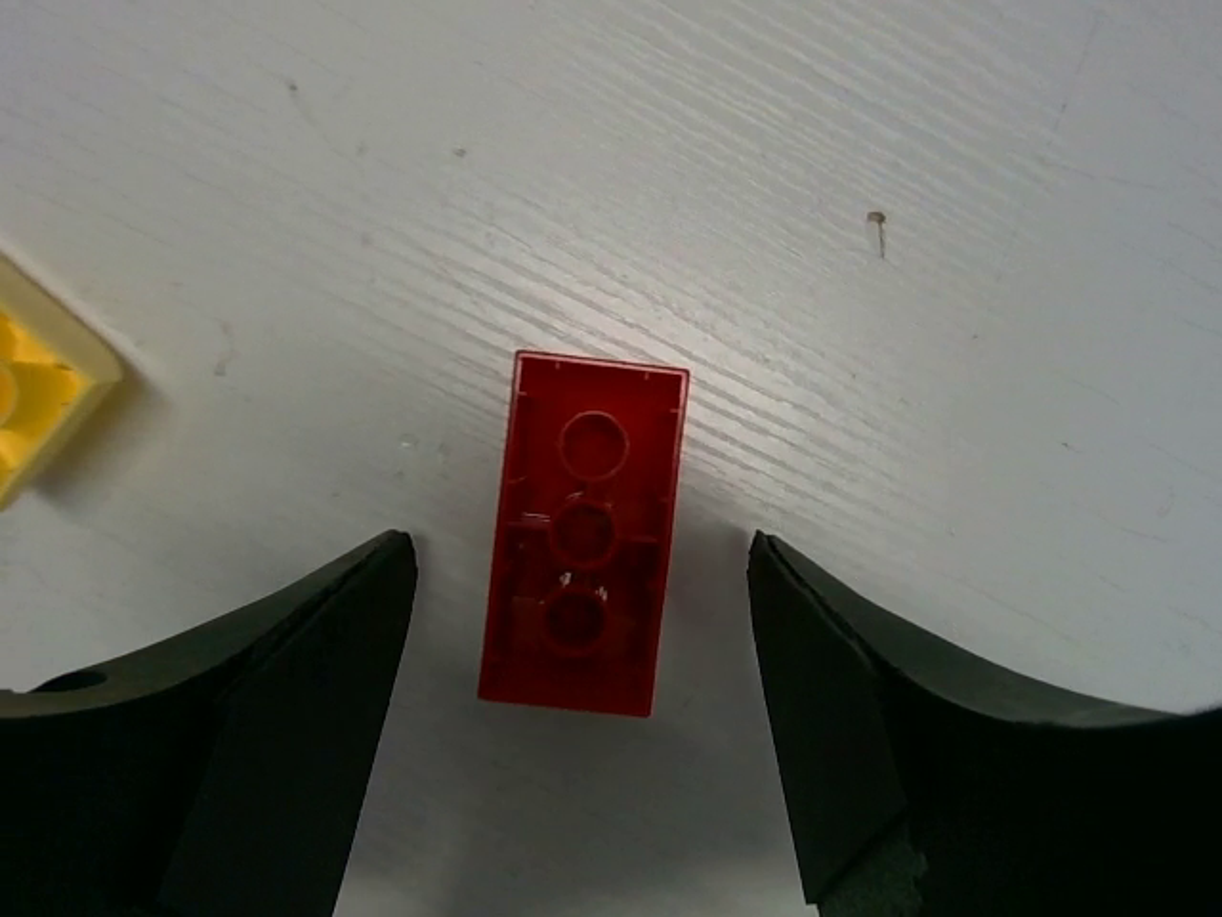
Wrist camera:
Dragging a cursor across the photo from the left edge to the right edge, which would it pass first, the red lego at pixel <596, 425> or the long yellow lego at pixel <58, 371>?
The long yellow lego
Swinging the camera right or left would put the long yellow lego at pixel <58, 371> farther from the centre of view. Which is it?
Right
